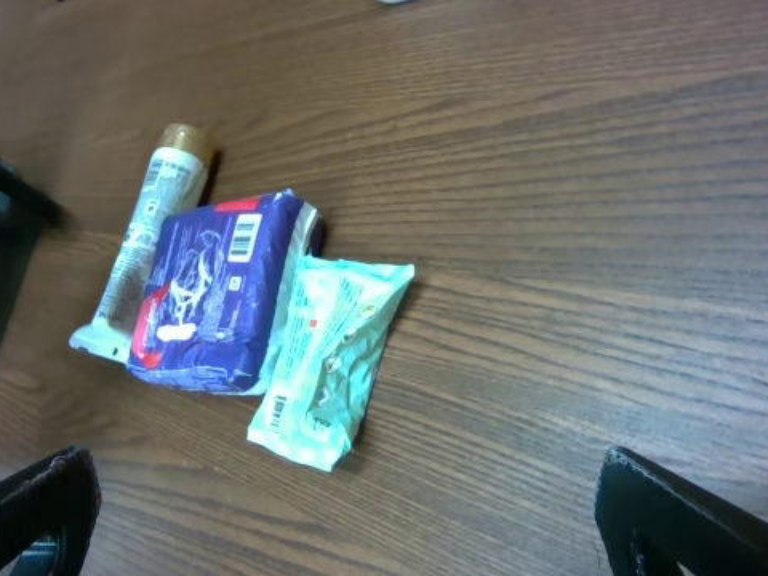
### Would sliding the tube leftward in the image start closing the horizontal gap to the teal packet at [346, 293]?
no

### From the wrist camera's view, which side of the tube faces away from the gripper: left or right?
left

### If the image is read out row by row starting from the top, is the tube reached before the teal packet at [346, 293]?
yes

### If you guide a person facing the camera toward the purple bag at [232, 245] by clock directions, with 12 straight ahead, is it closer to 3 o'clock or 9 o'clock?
3 o'clock

